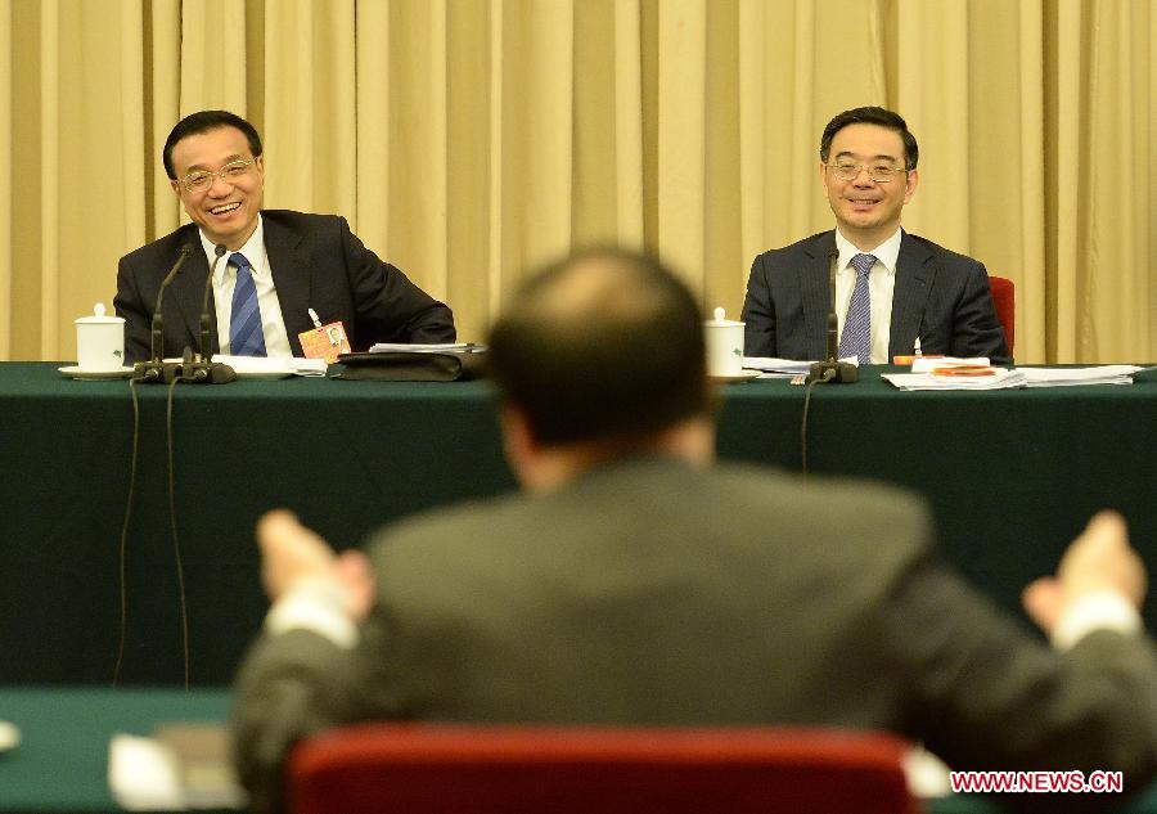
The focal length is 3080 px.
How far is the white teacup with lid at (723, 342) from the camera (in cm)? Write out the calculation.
Opposite edges: (721, 306), (721, 378)
Physical size across the line of sight ≈ 13.6 cm
Apparent size = 378 − 306 = 72 px
Distance from the camera = focal length × physical size / apparent size = 3080 × 13.6 / 72 = 581.8 cm
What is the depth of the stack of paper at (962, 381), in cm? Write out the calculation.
Opposite edges: (889, 384), (1024, 378)
Physical size across the line of sight ≈ 23.9 cm
Apparent size = √((1024 − 889)² + (384 − 378)²) = 135 px
Distance from the camera = focal length × physical size / apparent size = 3080 × 23.9 / 135 = 545.3 cm
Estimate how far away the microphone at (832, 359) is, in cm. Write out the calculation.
Opposite edges: (836, 253), (810, 386)
Physical size across the line of sight ≈ 25.2 cm
Apparent size = √((836 − 810)² + (386 − 253)²) = 136 px
Distance from the camera = focal length × physical size / apparent size = 3080 × 25.2 / 136 = 570.7 cm
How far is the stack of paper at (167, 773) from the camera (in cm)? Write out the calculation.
Opposite edges: (106, 772), (234, 767)
Physical size across the line of sight ≈ 9.3 cm
Apparent size = √((234 − 106)² + (772 − 767)²) = 128 px
Distance from the camera = focal length × physical size / apparent size = 3080 × 9.3 / 128 = 223.8 cm
